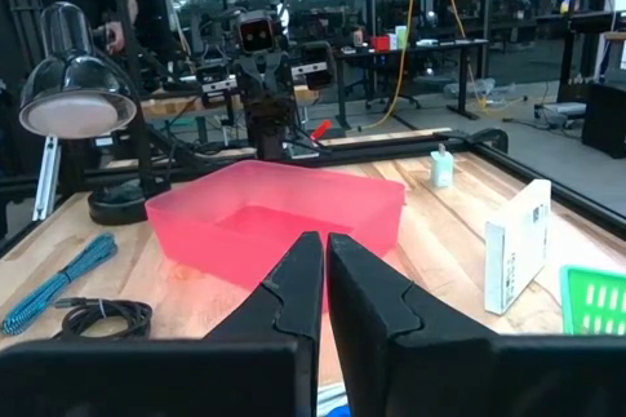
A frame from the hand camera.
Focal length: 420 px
To center on the slatted green basket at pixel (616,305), the arm must translate right.
Counting only the direction the gripper points, the slatted green basket is ahead of the jaw tips by 15.0 centimetres.
To point right at the slatted green basket, the image-frame shift for the gripper is down.
